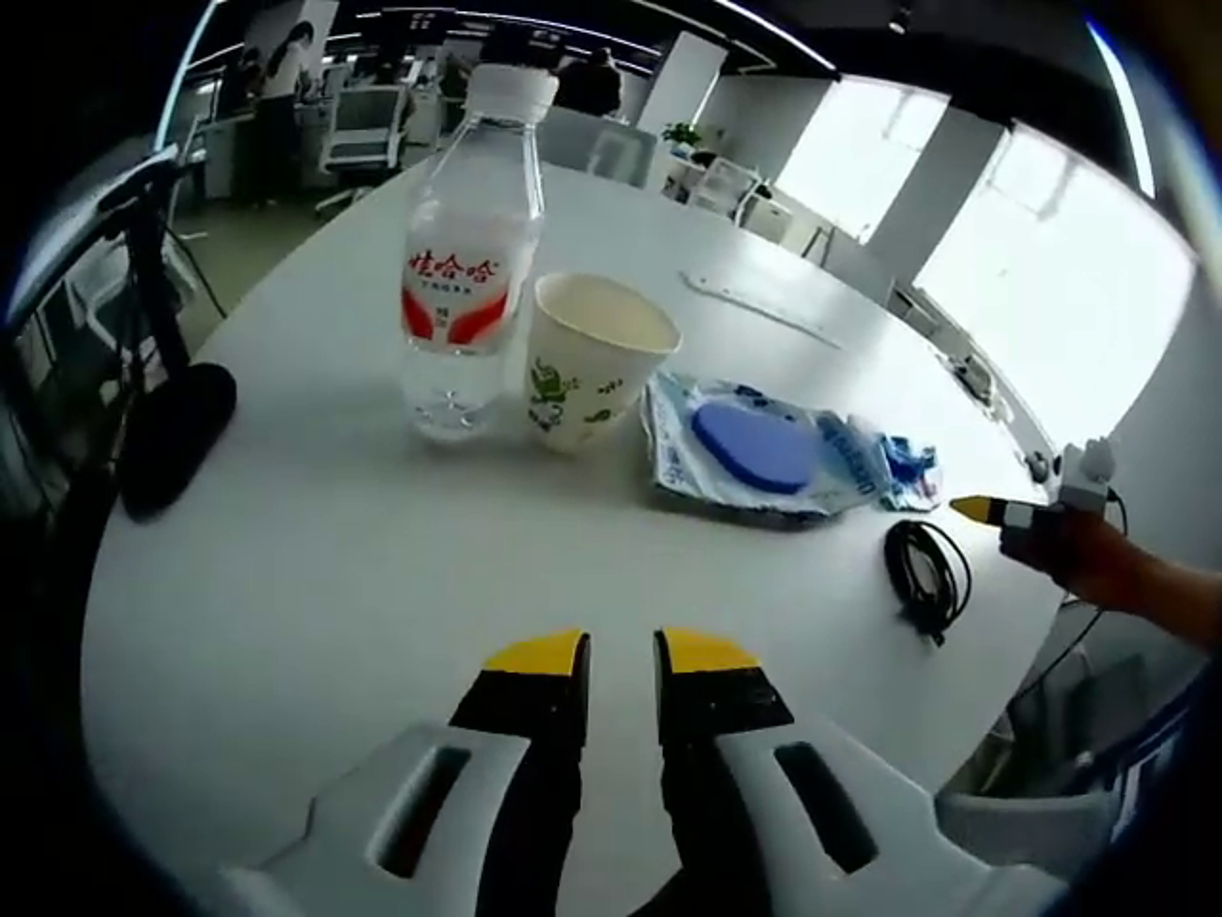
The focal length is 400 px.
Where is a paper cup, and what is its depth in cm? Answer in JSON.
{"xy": [569, 400], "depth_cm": 18.7}
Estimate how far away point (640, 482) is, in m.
0.23
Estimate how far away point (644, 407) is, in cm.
24.0
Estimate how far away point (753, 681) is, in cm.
6.7
